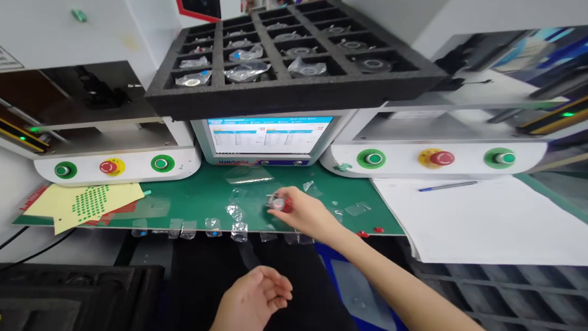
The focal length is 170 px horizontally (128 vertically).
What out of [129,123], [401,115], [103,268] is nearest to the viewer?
[103,268]

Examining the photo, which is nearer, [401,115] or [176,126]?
[176,126]

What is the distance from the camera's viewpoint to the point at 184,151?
355mm

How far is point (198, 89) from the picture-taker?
16.3cm

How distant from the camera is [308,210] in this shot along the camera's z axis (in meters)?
0.300

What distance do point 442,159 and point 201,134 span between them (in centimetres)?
50.3

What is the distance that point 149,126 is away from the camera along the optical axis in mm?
357

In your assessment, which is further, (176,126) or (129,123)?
(129,123)

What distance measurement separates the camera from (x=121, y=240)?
1.895 ft

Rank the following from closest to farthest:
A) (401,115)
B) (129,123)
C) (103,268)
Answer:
(103,268), (129,123), (401,115)

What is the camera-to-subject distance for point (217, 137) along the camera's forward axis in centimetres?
32.7

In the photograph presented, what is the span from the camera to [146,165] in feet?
1.082

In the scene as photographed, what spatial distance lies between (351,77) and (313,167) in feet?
1.078

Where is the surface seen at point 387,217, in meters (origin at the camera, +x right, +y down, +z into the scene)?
(0.176, 0.139, 0.461)

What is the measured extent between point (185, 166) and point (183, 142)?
8.5 cm

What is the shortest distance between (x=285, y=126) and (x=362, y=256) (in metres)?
0.280

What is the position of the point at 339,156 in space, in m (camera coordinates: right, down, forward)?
(0.093, -0.029, 0.463)

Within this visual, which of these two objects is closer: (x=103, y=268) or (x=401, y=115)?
(x=103, y=268)

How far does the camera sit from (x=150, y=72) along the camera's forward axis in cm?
18.0

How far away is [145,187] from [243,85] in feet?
1.337

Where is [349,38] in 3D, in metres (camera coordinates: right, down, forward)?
(0.072, -0.237, 0.284)

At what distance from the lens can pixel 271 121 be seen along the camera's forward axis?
0.315 meters

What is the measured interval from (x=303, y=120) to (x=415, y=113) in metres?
0.321
